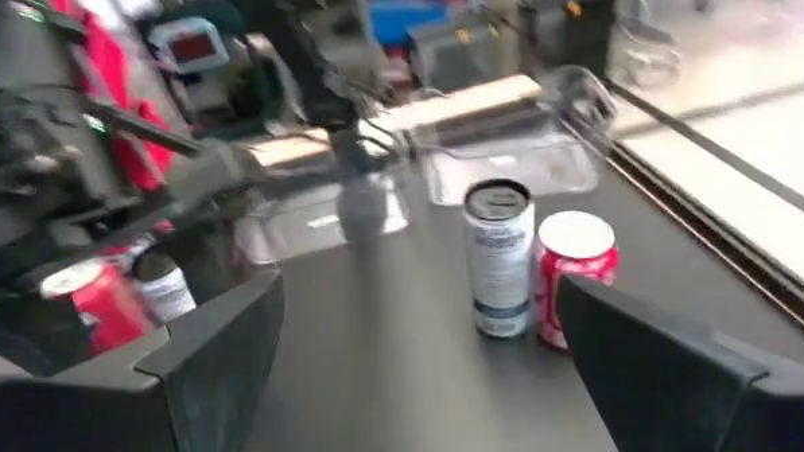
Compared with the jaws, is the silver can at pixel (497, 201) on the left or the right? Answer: Right
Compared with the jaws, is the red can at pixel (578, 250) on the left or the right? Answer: Right
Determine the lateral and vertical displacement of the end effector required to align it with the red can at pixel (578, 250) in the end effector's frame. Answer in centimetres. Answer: Right 14.4 centimetres and down 9.4 centimetres
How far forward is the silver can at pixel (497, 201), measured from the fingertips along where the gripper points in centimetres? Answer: Roughly 24.2 centimetres
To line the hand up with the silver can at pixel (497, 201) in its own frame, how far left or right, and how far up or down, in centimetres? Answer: Right 8.4 centimetres and down 6.2 centimetres
